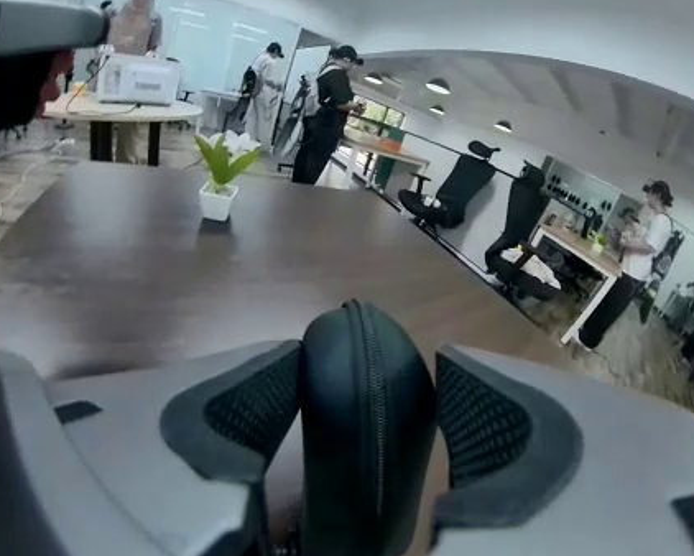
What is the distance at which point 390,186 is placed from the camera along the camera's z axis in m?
3.067

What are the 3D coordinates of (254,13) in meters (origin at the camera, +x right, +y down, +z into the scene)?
(-1.817, -4.459, 2.693)

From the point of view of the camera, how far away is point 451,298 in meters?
0.412

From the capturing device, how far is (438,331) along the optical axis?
1.110 ft

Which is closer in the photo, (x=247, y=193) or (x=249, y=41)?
(x=247, y=193)

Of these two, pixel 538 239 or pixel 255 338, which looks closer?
pixel 255 338

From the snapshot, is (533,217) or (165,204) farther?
(533,217)

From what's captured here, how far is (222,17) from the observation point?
255.8 cm

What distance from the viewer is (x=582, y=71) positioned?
105.6cm

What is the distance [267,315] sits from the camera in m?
0.281

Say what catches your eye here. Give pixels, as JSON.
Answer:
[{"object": "desk", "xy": [96, 250]}, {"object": "glasses case", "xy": [362, 451]}]

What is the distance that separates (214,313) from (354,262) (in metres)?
0.231

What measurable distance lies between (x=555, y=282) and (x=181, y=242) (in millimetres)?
2093

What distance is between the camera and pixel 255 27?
113.55 inches

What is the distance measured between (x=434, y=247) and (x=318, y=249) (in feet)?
0.992

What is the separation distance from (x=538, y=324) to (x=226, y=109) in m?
5.610

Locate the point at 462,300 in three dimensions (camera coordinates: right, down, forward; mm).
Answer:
(204, 45, 419)

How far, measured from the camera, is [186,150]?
2732 millimetres
